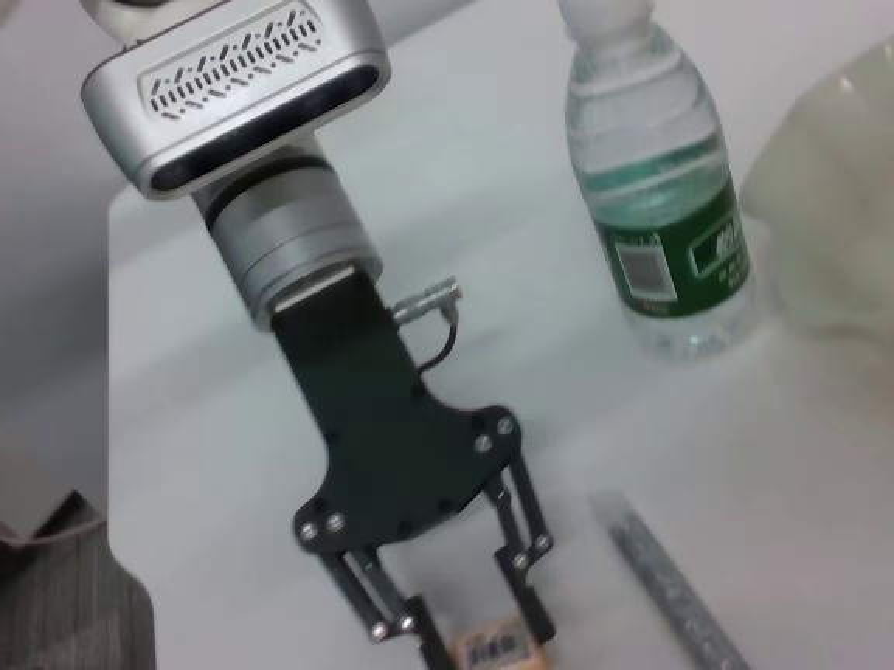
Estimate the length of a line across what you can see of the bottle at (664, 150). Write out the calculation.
Real size ~ 5.8 cm
Endpoints: (575, 173), (724, 136)
Apparent size = sqrt((724 - 575)**2 + (173 - 136)**2) = 154 px
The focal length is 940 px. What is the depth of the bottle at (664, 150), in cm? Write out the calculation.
Depth = focal length * real size / apparent size = 940 * 5.8 / 154 = 35.4 cm
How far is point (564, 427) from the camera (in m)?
0.427
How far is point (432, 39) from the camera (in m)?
0.773
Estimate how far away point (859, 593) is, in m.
0.325
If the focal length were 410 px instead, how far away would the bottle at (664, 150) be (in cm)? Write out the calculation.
Depth = focal length * real size / apparent size = 410 * 5.8 / 154 = 15.4 cm
